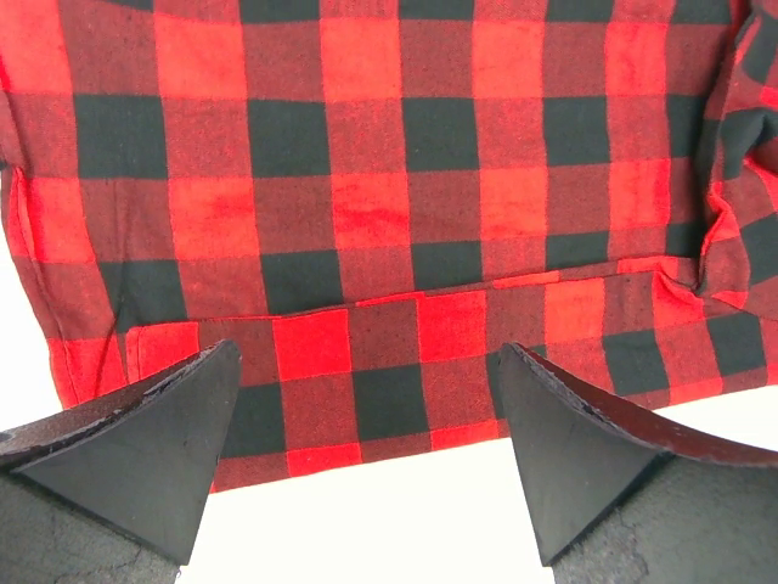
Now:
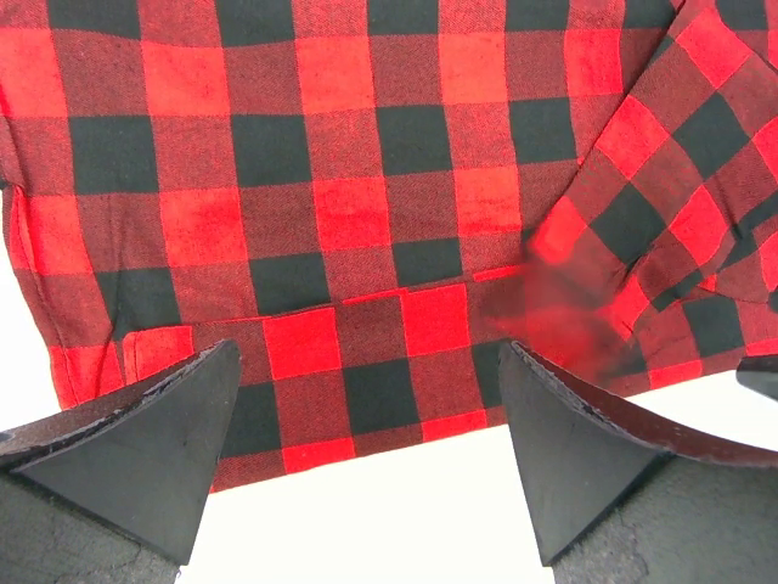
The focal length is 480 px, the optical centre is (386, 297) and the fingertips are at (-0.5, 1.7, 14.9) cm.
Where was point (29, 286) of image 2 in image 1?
[28, 275]
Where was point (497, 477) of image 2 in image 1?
[505, 486]
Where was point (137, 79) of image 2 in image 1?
[149, 56]
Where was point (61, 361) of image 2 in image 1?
[61, 355]
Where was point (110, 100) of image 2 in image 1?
[118, 77]
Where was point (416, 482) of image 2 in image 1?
[422, 489]
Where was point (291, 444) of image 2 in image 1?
[296, 447]
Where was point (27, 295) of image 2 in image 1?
[26, 284]
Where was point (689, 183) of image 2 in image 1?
[726, 195]
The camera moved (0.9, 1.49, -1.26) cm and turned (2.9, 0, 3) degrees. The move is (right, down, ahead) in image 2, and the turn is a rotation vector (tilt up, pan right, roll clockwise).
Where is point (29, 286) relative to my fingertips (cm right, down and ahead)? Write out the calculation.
Same point in image 1: (28, 275)
Lens distortion: small
Without the rotation = (28, 275) rotated by (-2.9, 0, -3) degrees = (28, 318)
Shift in y = 318 - 286 = 32 px
Pixels from centre = 318 - 297 = 21 px
Depth = (focal length · move down - pixels from centre · move ahead) / shift = (480 · 1.49 - 21 · (-1.26)) / 32 = (715.2 - (-26.46)) / 32 = 741.66 / 32 = 23.2 cm
Right of the camera ≈ -17.5 cm
Down from the camera ≈ -0.5 cm
From the fingertips = (right, down, depth) - fingertips = (-17.5, -0.5, 23.2) - (-0.5, 1.7, 14.9) = (-17.0, -2.2, 8.3) cm
Between the fingers? no
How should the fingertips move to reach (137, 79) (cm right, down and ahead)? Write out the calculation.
Same point in image 1: (149, 56)
Lens distortion: small
Without the rotation = (149, 56) rotated by (-2.9, 0, -3) degrees = (143, 98)
Shift in y = 98 - 79 = 19 px
Pixels from centre = 98 - 297 = -199 px
Depth = (focal length · move down - pixels from centre · move ahead) / shift = (480 · 1.49 - (-199) · (-1.26)) / 19 = (715.2 - 250.74) / 19 = 464.46 / 19 = 24.4 cm
Right of the camera ≈ -12.8 cm
Down from the camera ≈ -11.2 cm
From the fingertips = (right, down, depth) - fingertips = (-12.8, -11.2, 24.4) - (-0.5, 1.7, 14.9) = (-12.3, -12.9, 9.5) cm
Between the fingers? no
